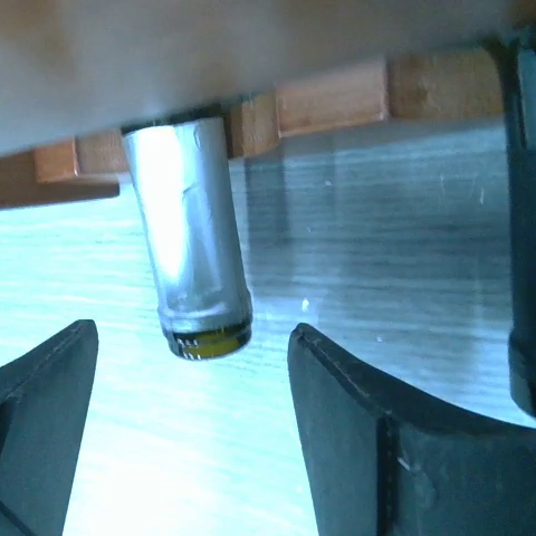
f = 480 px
### how far left-right is the rack rail at (323, 101) relative to the hand
In cm, please.
right 3.1

### Please estimate how far the rack rail at (323, 101) lies ahead of the gripper tips along its pointing axis. In cm, please. Number only.
1.7

